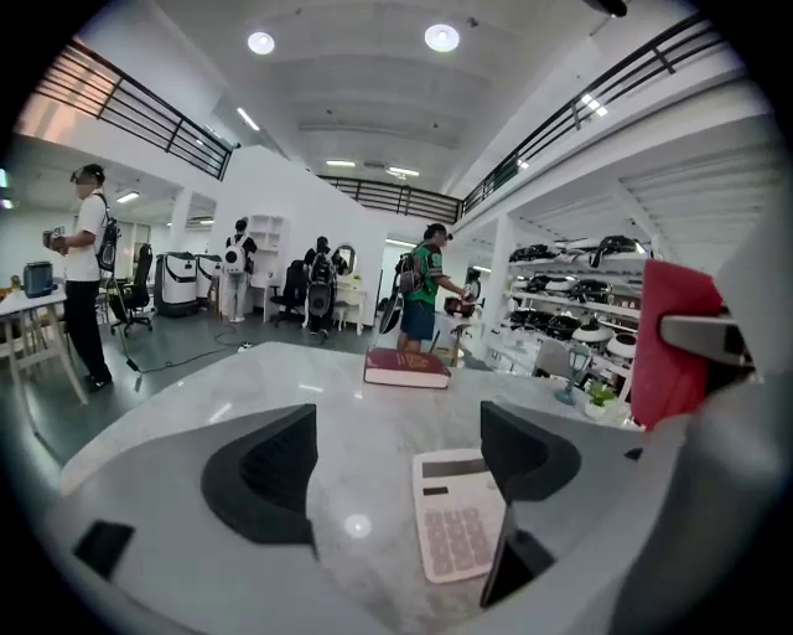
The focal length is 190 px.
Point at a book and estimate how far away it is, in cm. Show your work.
Pixel: (405, 367)
Edge pixels: (365, 364), (449, 372)
Apparent size = √((449 − 365)² + (372 − 364)²) = 84 px
True size ≈ 22.1 cm
Distance from the camera = focal length × true size ÷ apparent size = 190 × 22.1 ÷ 84 = 50.0 cm
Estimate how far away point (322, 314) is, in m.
2.878
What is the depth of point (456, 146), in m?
4.538
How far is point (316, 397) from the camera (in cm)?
34.4
